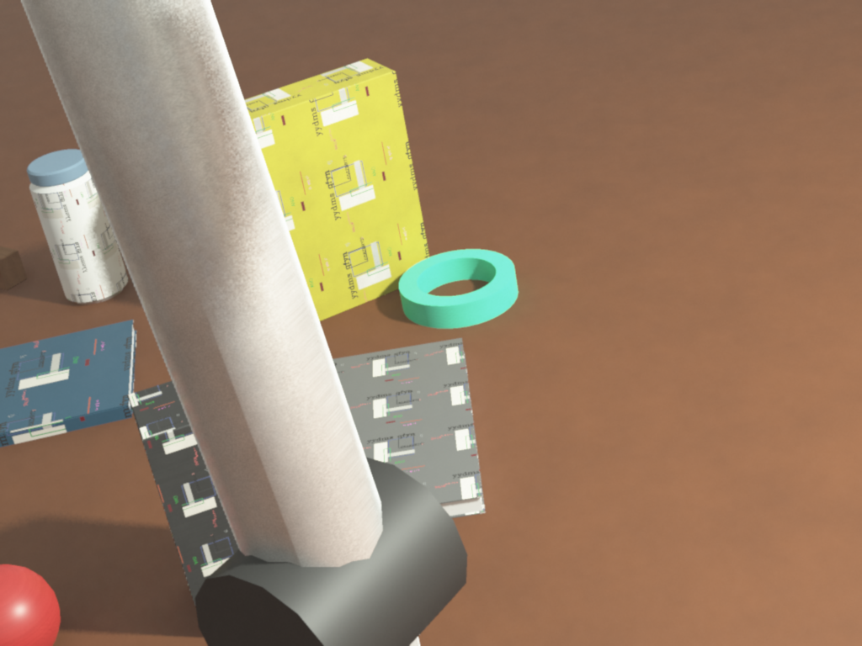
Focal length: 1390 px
> The jar at (77,228) is how far from the box at (343,182)?
Approximately 0.3 m
> Tell me the distance between the camera and the jar at (77,228).
Approximately 1.4 m
> In terms of distance from the camera, by what margin does the box at (343,182) exceed pixel (353,522)?
Approximately 0.6 m
> the depth at pixel (443,355)?
Approximately 1.2 m
> What distance is pixel (133,350) from the camera at?
Approximately 1.3 m
